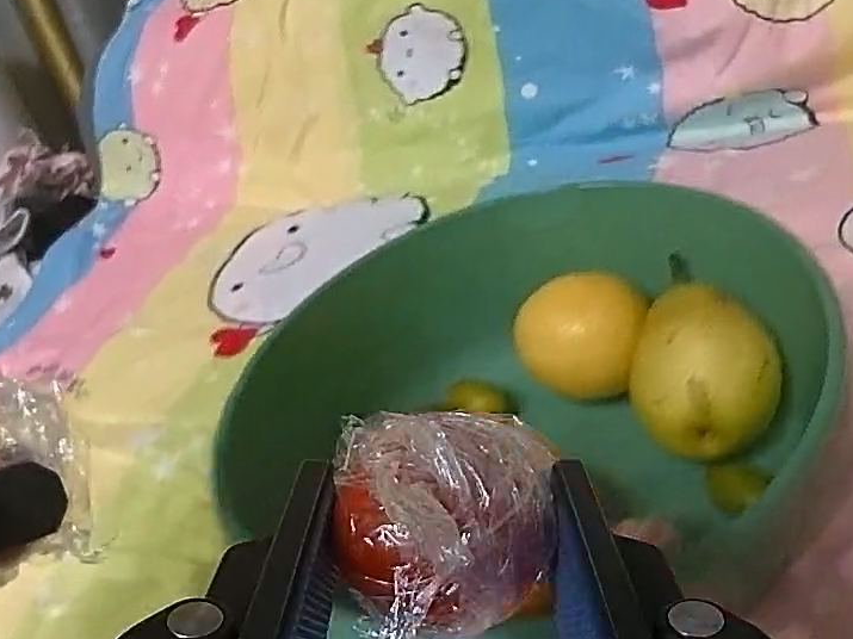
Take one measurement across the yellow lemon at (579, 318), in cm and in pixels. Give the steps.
True size ~ 5.1 cm
Edges: (560, 394), (592, 271)
Size in pixels = sqrt((592 - 560)**2 + (394 - 271)**2) = 127 px
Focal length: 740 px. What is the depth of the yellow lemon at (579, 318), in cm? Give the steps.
Depth = focal length * true size / size in pixels = 740 * 5.1 / 127 = 29.7 cm
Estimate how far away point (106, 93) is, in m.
0.68
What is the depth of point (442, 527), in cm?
9.5
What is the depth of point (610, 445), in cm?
28.3
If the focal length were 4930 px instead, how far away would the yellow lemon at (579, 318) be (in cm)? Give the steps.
Depth = focal length * true size / size in pixels = 4930 * 5.1 / 127 = 198.0 cm
